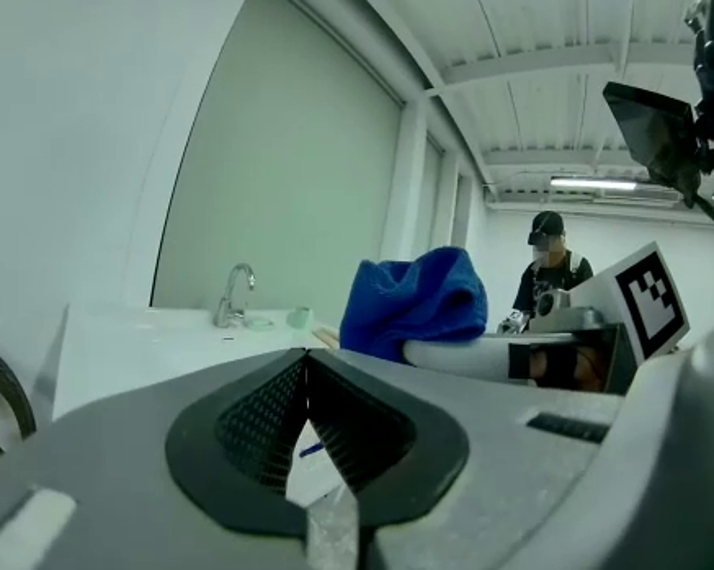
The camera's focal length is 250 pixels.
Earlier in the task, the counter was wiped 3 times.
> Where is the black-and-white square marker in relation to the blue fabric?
The black-and-white marker is to the right of the blue fabric.
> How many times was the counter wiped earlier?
3 times
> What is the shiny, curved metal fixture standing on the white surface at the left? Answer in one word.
Faucet
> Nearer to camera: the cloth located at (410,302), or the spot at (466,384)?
the spot at (466,384)
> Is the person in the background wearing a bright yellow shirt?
No, the shirt is black.
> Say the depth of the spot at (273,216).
1111 mm
